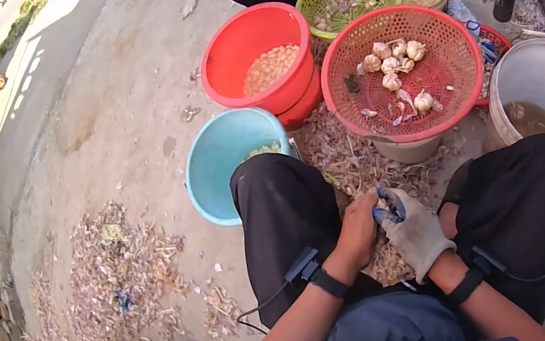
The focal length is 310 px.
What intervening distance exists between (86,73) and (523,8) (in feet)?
8.751

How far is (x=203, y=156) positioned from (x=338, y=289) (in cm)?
59.7

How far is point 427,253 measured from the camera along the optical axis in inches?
15.64

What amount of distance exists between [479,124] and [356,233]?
2.148 feet

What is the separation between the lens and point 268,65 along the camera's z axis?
103.9 cm

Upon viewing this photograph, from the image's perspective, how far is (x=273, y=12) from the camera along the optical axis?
3.036 feet

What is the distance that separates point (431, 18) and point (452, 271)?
622 mm

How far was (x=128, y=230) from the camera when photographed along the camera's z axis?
135.3 centimetres

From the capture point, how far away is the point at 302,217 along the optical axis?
500mm

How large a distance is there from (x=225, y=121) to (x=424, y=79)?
56.2 cm

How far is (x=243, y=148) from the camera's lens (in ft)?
3.199

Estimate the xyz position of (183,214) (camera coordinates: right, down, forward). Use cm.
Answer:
(-36.0, 18.0, 120.4)

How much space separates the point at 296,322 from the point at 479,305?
0.256 meters

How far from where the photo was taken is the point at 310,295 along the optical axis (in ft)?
1.424

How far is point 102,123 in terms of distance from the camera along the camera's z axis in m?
1.671

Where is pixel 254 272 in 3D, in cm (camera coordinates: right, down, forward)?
(-3.7, 17.5, 51.6)

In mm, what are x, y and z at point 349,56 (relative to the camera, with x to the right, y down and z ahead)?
(185, -280, 711)

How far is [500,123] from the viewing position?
0.496 metres
